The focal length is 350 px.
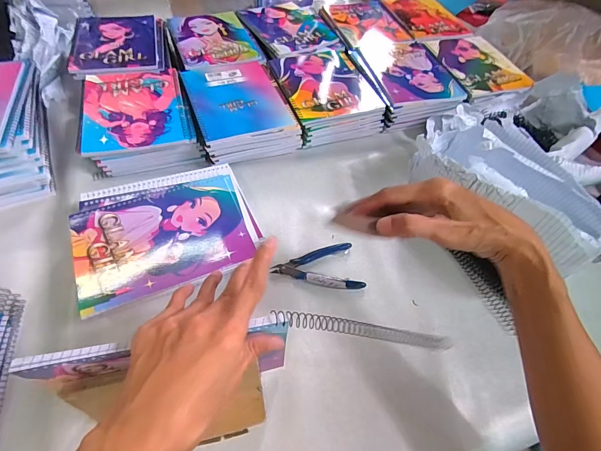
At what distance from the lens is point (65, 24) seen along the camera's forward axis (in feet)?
2.307

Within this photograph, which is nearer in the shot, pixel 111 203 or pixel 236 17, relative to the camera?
pixel 111 203

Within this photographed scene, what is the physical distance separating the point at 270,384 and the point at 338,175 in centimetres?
34.3

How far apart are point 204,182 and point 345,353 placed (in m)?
0.291

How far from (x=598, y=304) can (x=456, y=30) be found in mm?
647

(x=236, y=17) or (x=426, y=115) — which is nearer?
(x=426, y=115)

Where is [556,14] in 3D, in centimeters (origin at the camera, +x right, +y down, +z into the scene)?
(52.7, -43.3, 72.0)

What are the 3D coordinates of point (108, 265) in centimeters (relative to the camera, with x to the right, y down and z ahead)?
(-21.8, 4.6, 39.8)

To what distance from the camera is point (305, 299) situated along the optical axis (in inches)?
18.18

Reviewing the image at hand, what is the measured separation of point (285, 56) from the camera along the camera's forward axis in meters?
0.698

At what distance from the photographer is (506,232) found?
0.280 metres

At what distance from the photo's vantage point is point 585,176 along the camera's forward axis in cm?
54.7

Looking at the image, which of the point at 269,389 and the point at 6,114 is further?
the point at 6,114

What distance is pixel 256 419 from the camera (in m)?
0.365

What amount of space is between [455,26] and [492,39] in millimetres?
101

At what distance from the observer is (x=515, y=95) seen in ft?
2.236

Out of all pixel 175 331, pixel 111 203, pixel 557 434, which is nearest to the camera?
pixel 175 331

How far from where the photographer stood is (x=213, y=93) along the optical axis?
0.606m

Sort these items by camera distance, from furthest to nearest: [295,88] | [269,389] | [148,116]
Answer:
1. [295,88]
2. [148,116]
3. [269,389]

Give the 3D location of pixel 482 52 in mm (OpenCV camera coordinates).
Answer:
(389, -369, 750)

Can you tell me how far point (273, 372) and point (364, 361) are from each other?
0.351ft

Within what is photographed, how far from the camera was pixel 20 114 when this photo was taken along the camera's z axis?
481mm

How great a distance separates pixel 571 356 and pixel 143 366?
314 millimetres
